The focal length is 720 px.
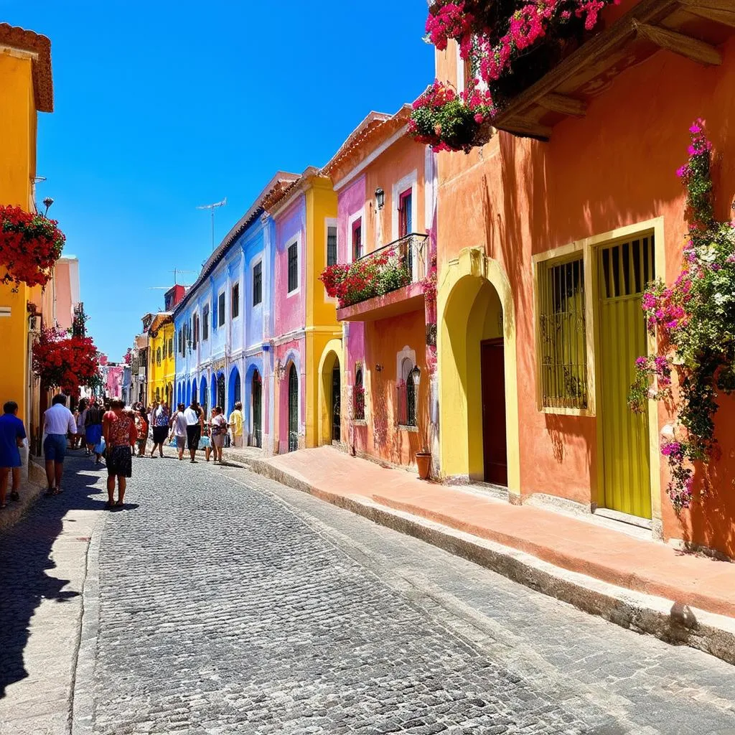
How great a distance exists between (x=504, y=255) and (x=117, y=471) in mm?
6401

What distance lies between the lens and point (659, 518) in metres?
6.48

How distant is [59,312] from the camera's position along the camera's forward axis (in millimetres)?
32156

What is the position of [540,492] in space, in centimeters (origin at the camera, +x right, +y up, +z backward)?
(206, -149, -866)

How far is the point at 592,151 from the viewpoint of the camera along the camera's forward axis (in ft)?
25.2

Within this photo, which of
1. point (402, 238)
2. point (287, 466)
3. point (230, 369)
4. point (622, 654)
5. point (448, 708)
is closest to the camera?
point (448, 708)

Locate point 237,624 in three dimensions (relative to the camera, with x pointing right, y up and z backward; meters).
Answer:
(-0.93, -1.83, -5.14)

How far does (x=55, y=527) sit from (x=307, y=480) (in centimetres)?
538

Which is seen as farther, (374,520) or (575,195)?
(374,520)

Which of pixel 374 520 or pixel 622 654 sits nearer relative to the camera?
pixel 622 654

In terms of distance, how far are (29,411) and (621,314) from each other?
10404mm

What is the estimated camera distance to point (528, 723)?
3535 millimetres

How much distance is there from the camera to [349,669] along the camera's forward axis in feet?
14.0

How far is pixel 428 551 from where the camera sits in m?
7.69

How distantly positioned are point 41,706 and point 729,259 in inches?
211

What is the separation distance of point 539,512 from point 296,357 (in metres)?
12.8

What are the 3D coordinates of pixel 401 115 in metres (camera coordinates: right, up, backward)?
(0.64, 4.71, -13.52)

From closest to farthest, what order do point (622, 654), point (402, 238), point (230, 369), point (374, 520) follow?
point (622, 654) < point (374, 520) < point (402, 238) < point (230, 369)

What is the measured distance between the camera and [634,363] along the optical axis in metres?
6.98

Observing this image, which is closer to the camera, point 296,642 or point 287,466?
point 296,642

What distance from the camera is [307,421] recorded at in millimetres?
19312

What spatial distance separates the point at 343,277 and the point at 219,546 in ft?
25.8

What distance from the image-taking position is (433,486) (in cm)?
1125
